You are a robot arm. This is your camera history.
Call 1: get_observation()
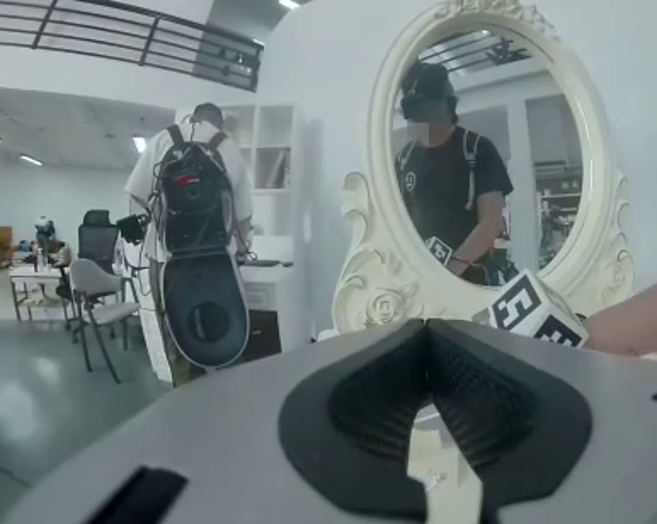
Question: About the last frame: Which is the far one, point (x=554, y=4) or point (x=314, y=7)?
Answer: point (x=314, y=7)

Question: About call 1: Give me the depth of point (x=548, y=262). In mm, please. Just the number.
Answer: 414

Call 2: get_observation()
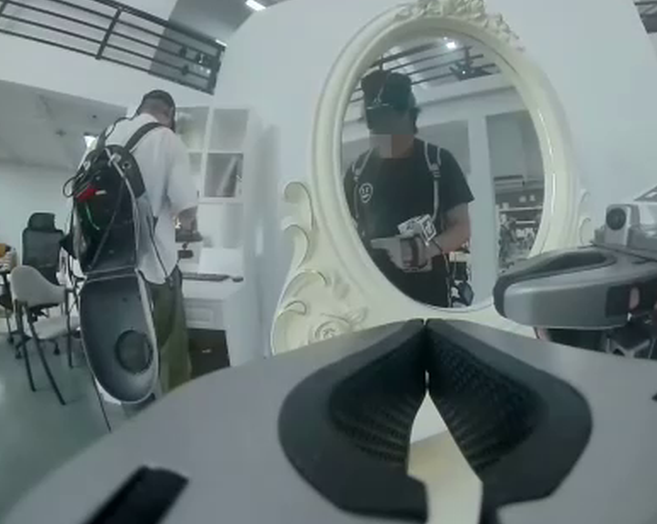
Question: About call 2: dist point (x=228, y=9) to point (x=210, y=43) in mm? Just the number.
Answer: 734

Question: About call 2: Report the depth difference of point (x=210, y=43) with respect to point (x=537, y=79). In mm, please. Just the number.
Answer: 2613

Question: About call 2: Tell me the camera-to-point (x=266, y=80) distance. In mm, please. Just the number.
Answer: 1994

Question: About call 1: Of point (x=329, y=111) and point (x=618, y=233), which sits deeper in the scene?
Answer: point (x=329, y=111)

